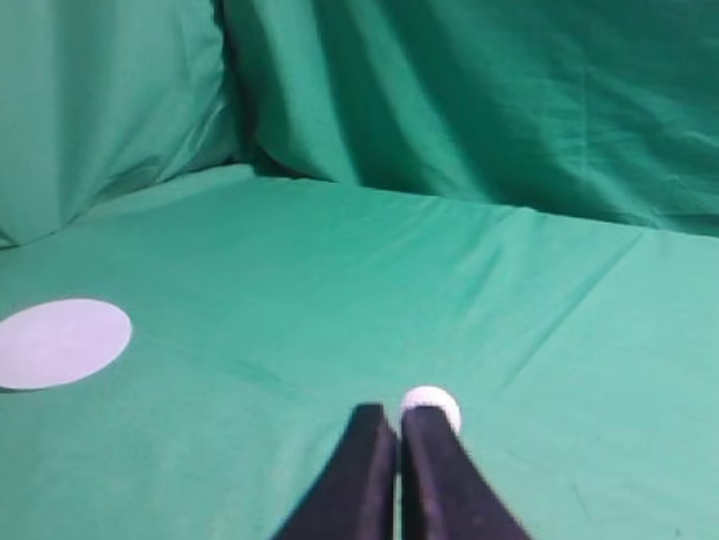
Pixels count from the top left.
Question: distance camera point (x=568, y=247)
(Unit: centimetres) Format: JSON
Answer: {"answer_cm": 73.7}

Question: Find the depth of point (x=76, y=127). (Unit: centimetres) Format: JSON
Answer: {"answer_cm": 92.5}

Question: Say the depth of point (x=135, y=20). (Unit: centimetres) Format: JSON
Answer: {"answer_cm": 90.8}

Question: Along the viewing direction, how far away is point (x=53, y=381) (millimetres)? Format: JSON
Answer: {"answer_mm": 638}

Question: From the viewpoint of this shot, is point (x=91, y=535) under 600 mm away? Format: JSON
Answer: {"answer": true}

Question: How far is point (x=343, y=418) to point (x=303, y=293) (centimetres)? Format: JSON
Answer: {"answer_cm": 19.8}

